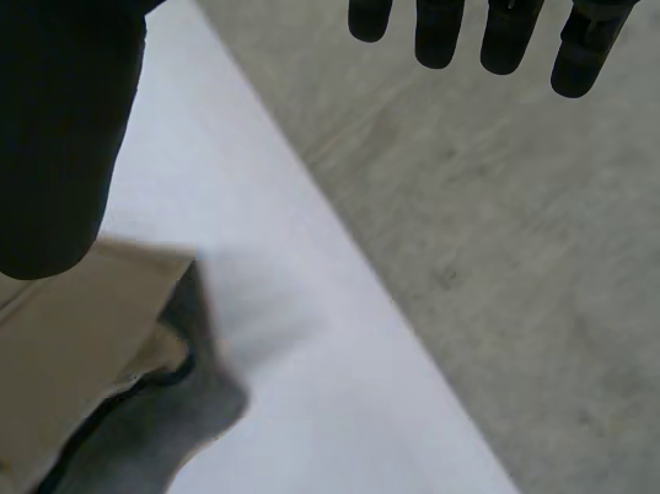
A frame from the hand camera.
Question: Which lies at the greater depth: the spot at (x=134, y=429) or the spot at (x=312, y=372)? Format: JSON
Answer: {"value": "spot at (x=312, y=372)"}

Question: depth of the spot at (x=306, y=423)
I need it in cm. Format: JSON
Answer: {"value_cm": 31.1}

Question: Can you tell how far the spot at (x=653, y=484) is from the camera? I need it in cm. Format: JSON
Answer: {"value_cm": 47.5}

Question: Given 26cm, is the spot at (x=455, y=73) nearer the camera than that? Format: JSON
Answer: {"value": false}

